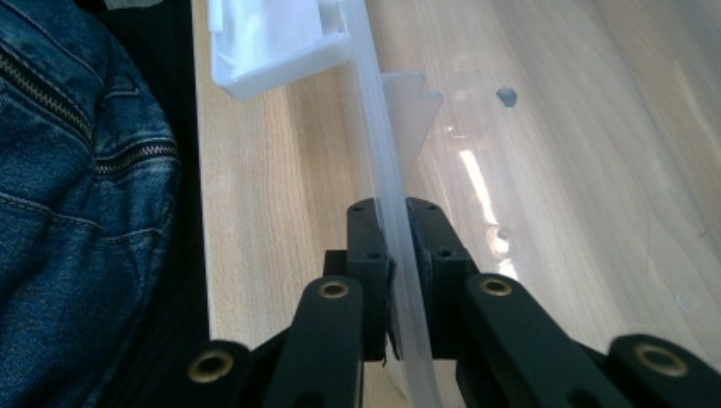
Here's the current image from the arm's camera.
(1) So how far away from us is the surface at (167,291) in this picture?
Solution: Roughly 22.5 cm from the viewpoint.
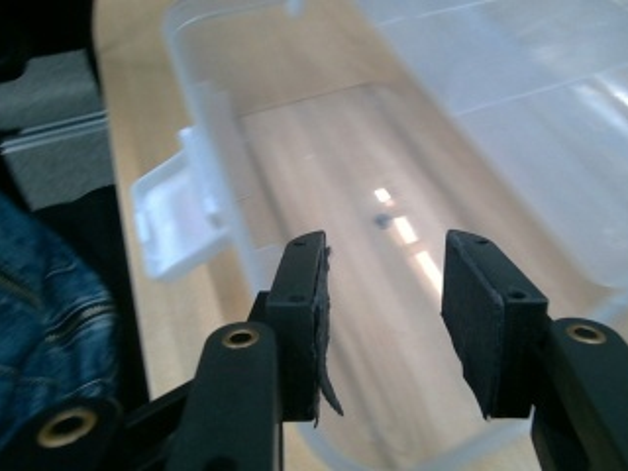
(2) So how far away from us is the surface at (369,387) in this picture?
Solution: Roughly 23.7 cm from the viewpoint.
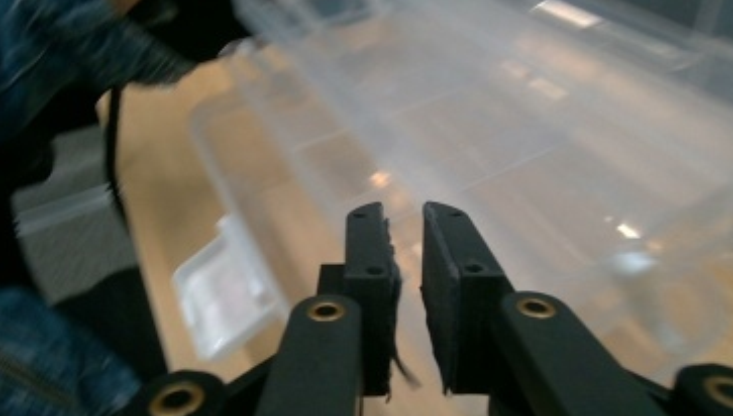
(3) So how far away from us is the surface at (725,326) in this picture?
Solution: Roughly 29.5 cm from the viewpoint.
